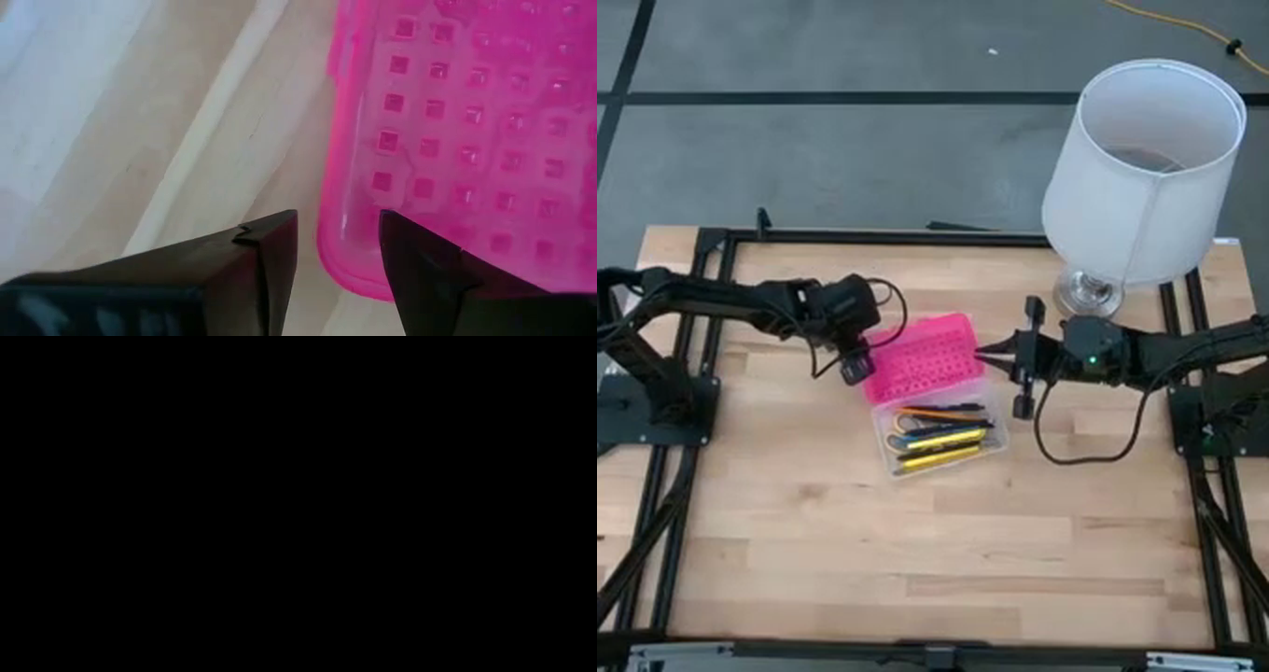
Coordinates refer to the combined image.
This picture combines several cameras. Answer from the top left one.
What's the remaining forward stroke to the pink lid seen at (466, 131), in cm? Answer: 3.0
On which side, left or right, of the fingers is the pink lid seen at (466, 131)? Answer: right
